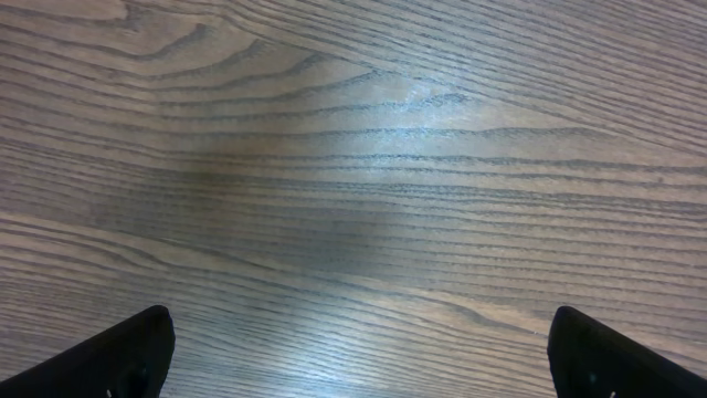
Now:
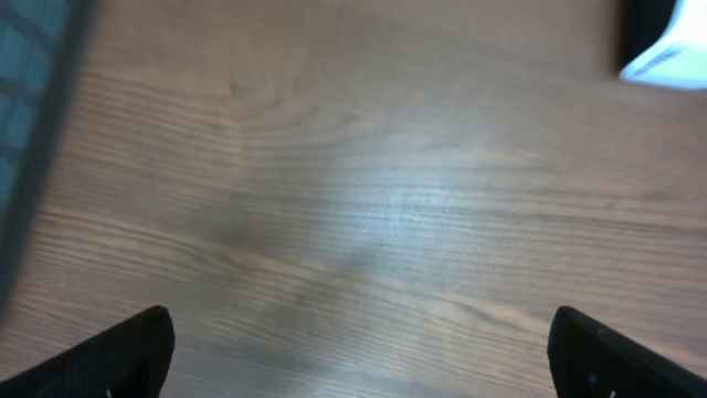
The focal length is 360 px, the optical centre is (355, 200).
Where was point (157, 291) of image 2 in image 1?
[64, 297]
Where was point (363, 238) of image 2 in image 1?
[330, 227]
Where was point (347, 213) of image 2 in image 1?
[307, 196]
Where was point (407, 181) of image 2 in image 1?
[390, 151]
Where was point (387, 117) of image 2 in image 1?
[364, 55]
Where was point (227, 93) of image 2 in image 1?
[119, 16]
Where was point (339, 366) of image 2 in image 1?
[302, 374]
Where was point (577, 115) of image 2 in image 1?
[640, 52]
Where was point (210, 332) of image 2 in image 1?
hidden
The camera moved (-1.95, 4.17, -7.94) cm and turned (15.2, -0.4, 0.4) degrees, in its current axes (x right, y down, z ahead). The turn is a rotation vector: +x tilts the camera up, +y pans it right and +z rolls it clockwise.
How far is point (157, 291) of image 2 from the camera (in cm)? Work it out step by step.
Match in image 1: (64, 297)
Lens distortion: small
Without the rotation = (64, 297) rotated by (-15.2, 0.4, -0.4) degrees = (35, 412)
Parallax in x = 35 − 157 = -122 px
Pixels from centre = 35 − 355 = -320 px
Depth = (focal length × move right − pixels from centre × move ahead) / parallax = (360 × (-1.95) − (-320) × (-7.94)) / (-122) = (-702 − 2540.8) / (-122) = -3242.8 / (-122) = 26.6 cm
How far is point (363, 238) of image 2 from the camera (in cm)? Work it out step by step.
Match in image 1: (330, 227)
Lens distortion: small
Without the rotation = (330, 227) rotated by (-15.2, 0.4, -0.4) degrees = (332, 328)
Parallax in y = 328 − 238 = 90 px
Pixels from centre = 328 − 200 = 128 px
Depth = (focal length × move down − pixels from centre × move ahead) / parallax = (360 × 4.17 − 128 × (-7.94)) / 90 = (1501.2 − (-1016.32)) / 90 = 2517.52 / 90 = 28.0 cm
